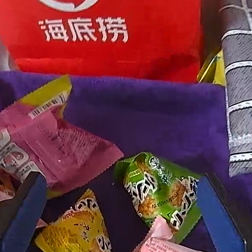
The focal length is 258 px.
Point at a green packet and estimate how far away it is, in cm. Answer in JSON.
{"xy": [159, 192], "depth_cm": 17.3}
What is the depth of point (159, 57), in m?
0.241
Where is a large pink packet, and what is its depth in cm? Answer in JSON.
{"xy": [50, 142], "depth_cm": 19.7}
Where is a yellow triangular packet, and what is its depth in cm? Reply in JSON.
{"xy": [83, 243], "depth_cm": 14.9}
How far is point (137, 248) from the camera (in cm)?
17.3
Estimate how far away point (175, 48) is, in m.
0.230
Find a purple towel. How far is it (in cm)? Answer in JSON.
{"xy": [159, 105], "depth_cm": 25.5}
